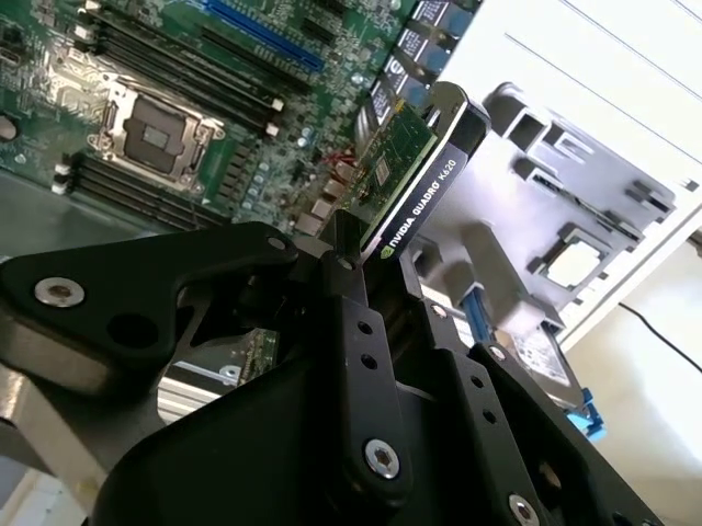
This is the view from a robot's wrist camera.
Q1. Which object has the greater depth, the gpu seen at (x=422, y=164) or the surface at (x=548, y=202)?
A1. surface at (x=548, y=202)

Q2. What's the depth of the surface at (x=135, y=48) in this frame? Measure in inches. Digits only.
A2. 12.9

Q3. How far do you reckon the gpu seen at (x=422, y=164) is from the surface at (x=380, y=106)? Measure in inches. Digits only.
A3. 7.2

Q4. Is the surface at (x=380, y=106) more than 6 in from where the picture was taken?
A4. yes

